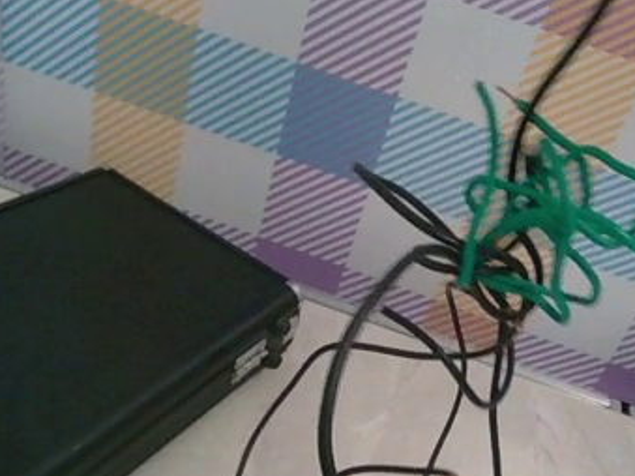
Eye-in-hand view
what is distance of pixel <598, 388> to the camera 68.4 centimeters or so.
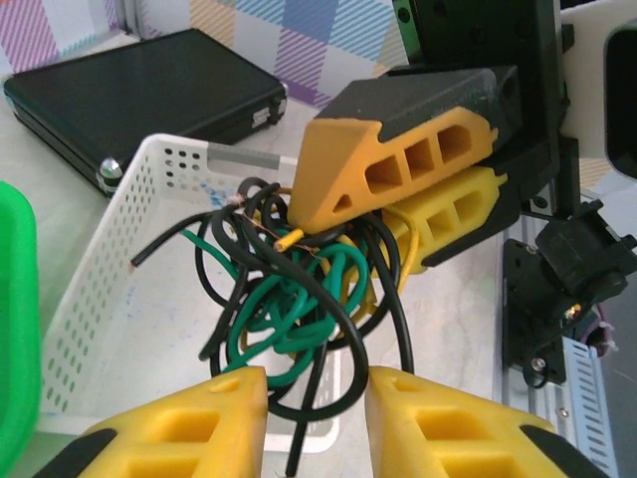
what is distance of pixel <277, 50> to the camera 70.3 centimeters or so.
